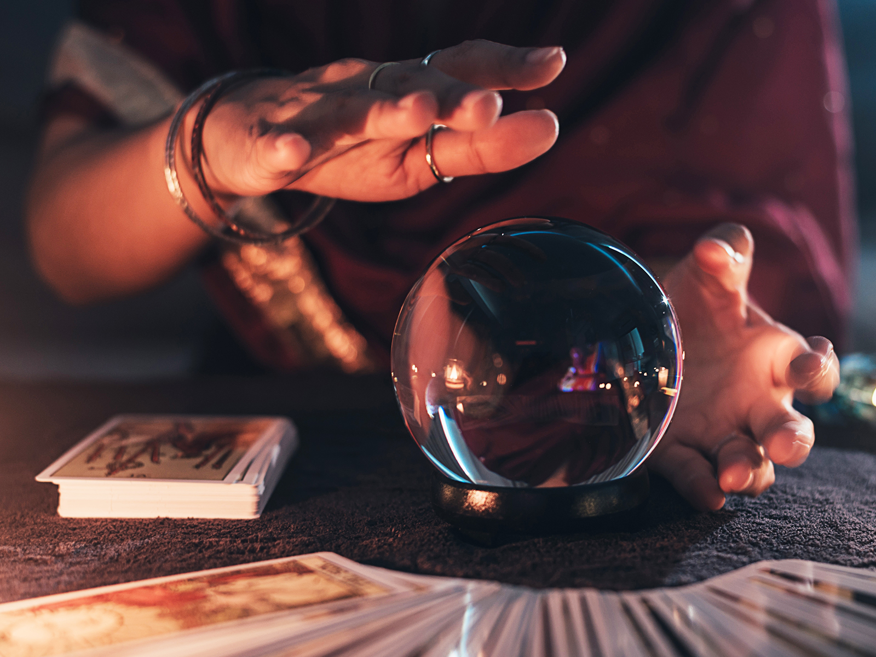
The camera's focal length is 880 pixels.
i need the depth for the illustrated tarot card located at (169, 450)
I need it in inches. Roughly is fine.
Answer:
The illustrated tarot card located at (169, 450) sits about 16 inches away.
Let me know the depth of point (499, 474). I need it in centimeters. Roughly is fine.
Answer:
Approximately 32 centimeters.
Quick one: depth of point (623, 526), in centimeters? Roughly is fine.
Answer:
34 centimeters or so.
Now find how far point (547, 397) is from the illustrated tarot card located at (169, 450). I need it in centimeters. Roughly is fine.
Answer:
Looks like 21 centimeters.
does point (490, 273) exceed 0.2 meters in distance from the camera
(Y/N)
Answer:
Y
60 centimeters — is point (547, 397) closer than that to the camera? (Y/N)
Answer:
Y
